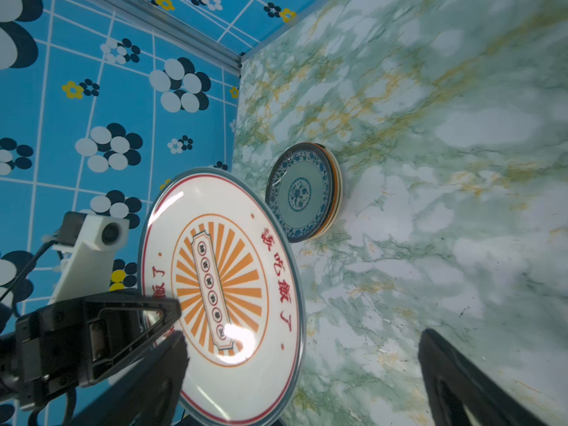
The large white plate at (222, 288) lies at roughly 18.2 centimetres from the camera.
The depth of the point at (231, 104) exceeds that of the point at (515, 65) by 48.5 centimetres.
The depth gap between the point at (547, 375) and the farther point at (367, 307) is 12.1 centimetres.
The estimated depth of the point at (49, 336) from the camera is 20.0 centimetres.
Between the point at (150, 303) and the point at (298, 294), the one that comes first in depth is the point at (298, 294).
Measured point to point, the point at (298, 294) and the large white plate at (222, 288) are 7.4 centimetres apart.
